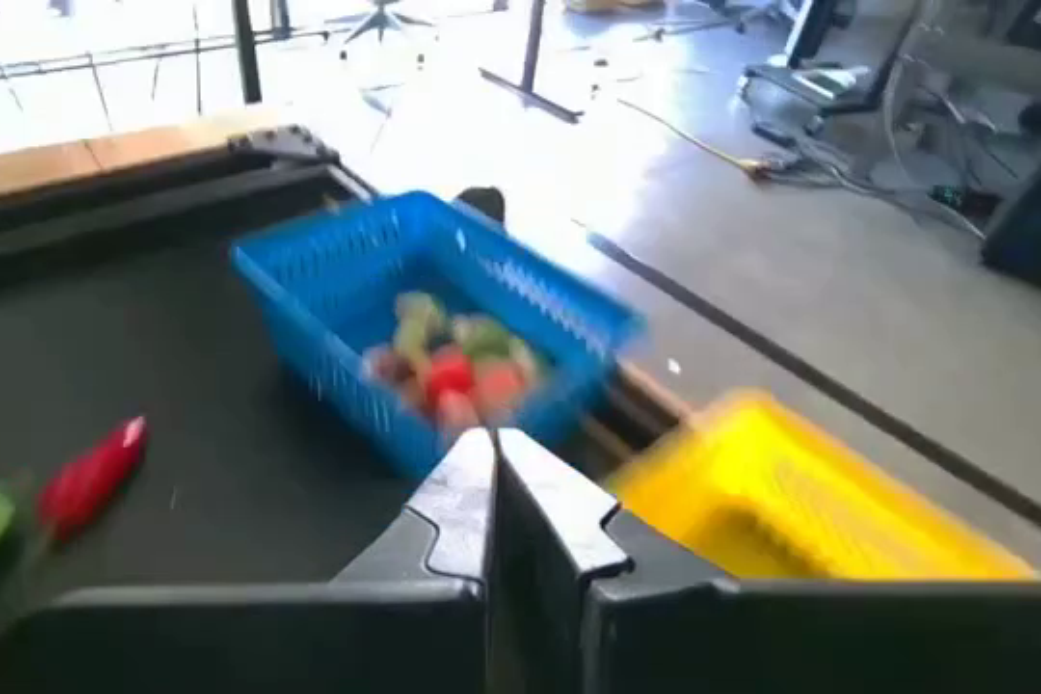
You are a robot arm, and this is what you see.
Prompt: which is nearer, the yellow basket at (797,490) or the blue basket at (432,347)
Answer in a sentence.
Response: Looking at the yellow basket at (797,490) and the blue basket at (432,347), the camera sits closer to the yellow basket.

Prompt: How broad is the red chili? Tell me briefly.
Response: The true width of the red chili is 0.021 m.

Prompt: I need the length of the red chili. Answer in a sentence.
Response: The true length of the red chili, not its pixel size, is 0.054 m.

